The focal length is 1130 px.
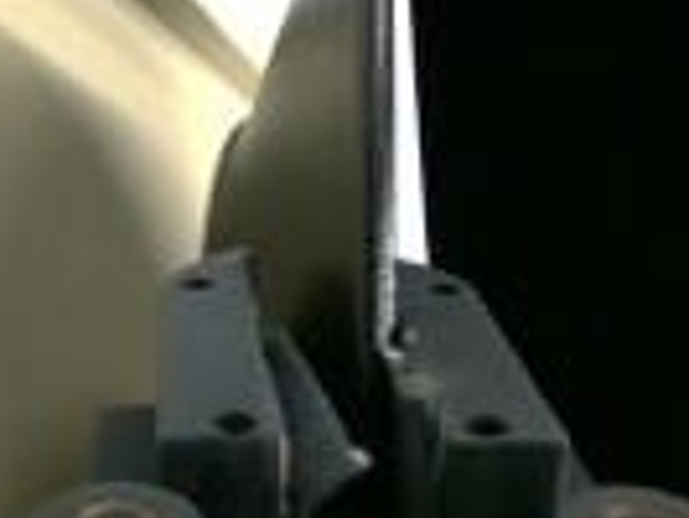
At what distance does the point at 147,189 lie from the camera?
254 millimetres

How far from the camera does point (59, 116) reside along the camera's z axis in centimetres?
21.6

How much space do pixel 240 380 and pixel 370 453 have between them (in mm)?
14

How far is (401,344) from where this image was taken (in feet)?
0.329

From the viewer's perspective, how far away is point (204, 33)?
0.287 m

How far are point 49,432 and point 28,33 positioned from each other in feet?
0.245

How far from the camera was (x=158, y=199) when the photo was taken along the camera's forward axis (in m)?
0.261

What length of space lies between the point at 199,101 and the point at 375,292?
0.197m

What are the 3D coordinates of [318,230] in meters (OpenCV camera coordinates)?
(-0.003, -0.003, 0.127)

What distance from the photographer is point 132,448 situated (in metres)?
0.090

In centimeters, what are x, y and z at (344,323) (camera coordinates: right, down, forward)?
(0.0, 0.6, 10.7)

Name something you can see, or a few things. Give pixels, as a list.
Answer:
- tray [323, 168]

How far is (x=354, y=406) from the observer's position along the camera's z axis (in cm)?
9.9

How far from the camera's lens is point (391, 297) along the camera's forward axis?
0.104 meters
